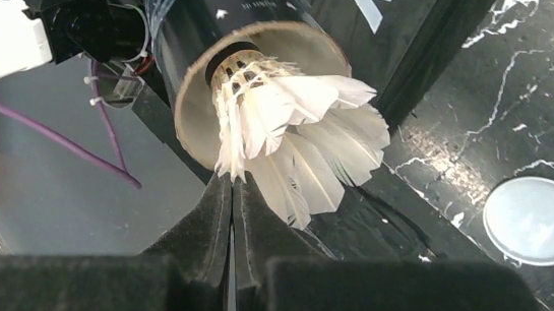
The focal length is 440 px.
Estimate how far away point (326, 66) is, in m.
0.157
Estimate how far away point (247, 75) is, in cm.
14.7
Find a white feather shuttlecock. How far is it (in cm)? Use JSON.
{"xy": [305, 135], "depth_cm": 15.5}
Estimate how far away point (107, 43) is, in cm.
43.4
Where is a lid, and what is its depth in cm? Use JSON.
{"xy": [535, 214], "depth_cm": 32.4}
